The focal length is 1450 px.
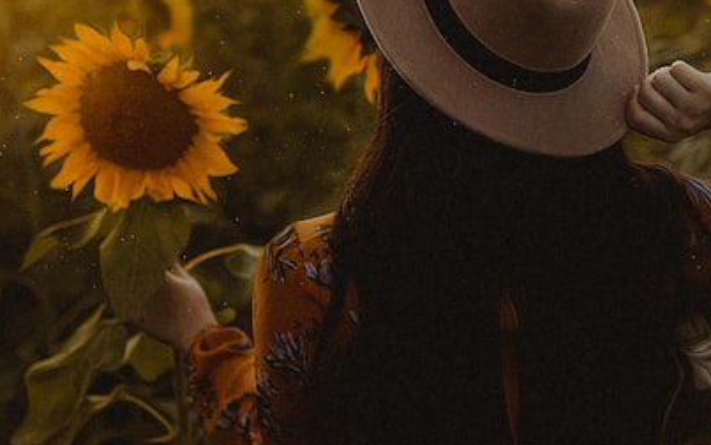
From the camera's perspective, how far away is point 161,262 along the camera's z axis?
3.82 ft

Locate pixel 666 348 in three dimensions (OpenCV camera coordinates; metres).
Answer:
(0.25, 0.10, 1.14)

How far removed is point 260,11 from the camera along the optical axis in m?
2.47

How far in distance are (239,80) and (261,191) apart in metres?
0.17

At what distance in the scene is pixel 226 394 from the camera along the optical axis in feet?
3.84

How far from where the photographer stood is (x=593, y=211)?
103 cm

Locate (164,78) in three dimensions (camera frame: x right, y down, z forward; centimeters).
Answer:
(-15, -12, 119)

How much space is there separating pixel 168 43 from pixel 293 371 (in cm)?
65

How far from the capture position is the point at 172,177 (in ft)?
3.94

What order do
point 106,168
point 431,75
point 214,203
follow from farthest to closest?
point 214,203 > point 106,168 > point 431,75

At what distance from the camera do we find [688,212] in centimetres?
109

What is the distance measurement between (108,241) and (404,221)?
284mm

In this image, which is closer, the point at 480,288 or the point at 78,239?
the point at 480,288

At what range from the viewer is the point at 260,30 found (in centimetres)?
236

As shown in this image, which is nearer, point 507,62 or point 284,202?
point 507,62

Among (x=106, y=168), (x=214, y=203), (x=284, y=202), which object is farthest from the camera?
(x=284, y=202)

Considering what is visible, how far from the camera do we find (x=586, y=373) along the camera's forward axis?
1.07 m

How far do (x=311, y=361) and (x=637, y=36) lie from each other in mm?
355

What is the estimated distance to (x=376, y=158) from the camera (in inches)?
41.7

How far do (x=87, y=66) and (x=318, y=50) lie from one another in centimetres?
42

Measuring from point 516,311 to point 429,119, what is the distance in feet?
0.51

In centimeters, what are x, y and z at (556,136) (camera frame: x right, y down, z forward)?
(14, -6, 100)

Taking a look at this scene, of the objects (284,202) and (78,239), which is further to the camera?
(284,202)
